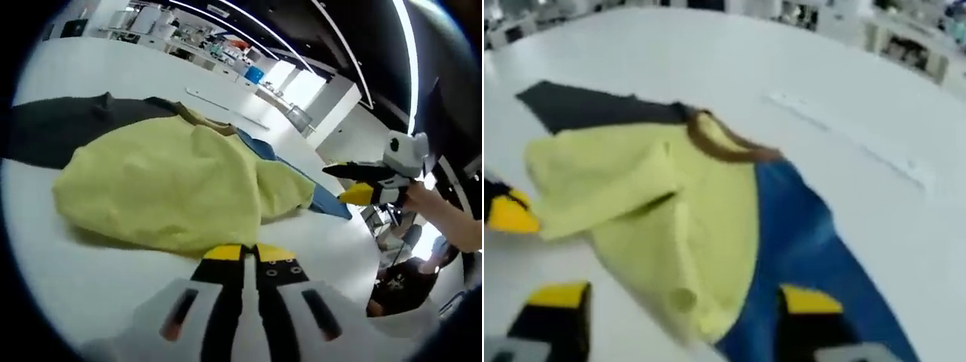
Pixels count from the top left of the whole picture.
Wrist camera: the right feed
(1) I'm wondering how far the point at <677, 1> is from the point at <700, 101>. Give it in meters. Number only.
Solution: 3.053
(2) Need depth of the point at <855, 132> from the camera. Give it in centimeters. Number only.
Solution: 36.8
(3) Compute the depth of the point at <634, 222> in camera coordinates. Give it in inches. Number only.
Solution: 9.0
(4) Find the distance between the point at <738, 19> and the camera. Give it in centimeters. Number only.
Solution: 96.6
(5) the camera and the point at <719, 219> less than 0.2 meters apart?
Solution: no
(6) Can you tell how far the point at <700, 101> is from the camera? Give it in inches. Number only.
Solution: 16.2
